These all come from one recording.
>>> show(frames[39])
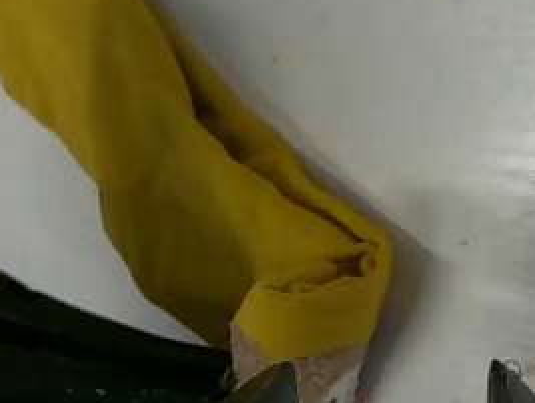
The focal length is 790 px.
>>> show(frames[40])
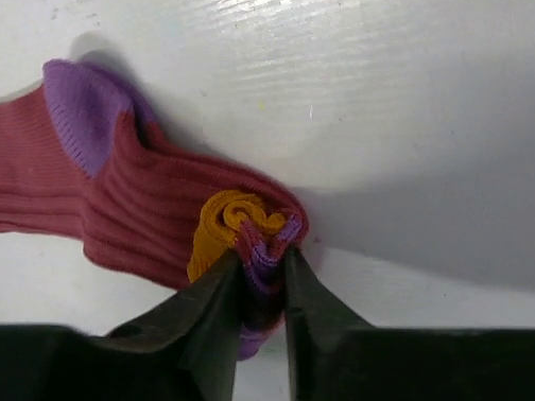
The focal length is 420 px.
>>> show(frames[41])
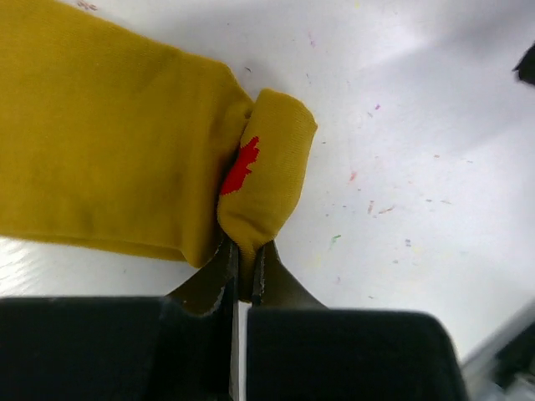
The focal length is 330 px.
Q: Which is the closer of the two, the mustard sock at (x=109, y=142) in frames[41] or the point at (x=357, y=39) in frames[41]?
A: the mustard sock at (x=109, y=142) in frames[41]
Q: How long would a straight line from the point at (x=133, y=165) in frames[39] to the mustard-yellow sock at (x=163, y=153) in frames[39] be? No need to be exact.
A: 10 millimeters
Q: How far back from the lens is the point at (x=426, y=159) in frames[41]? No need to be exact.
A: 217 millimeters
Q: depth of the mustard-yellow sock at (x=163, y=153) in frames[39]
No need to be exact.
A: 202 millimeters
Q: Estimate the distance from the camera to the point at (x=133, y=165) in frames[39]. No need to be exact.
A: 207 millimeters
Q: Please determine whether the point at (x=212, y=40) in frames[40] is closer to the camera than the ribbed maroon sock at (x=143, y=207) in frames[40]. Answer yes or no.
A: yes
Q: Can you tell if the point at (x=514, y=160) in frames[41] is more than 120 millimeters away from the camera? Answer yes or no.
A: yes
